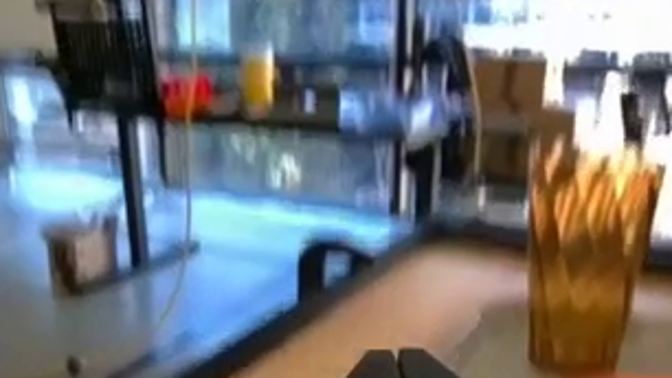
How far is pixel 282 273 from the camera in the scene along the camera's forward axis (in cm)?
313.5

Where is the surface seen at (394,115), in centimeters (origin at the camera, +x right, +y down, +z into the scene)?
(17.3, -21.6, 217.3)

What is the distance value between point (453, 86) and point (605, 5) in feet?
3.26

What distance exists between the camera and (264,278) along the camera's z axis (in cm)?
310.1

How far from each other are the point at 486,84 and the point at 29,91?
290.3 cm

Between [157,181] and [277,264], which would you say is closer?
[277,264]

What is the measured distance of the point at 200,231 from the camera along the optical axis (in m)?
3.75

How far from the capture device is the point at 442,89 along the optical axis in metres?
2.64

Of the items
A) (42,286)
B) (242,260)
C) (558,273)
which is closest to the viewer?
(558,273)

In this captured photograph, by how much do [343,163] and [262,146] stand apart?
49.9 cm

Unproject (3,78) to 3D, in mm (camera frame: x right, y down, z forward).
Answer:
(-2067, -681, 4448)

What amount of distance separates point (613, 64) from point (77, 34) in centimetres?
226.9

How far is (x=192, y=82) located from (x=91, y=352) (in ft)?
3.23

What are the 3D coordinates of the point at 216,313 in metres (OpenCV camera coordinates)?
(-0.463, 0.481, 2.707)

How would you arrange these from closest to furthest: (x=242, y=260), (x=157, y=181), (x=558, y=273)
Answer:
(x=558, y=273), (x=242, y=260), (x=157, y=181)

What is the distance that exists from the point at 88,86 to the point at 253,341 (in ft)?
7.22

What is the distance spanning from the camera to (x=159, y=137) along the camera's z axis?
13.759 feet

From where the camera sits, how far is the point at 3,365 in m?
2.26

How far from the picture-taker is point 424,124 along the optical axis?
2221mm

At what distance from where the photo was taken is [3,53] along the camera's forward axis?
14.375ft

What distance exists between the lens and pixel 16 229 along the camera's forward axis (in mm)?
3770

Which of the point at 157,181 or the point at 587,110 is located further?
the point at 157,181

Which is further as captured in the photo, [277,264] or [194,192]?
[194,192]
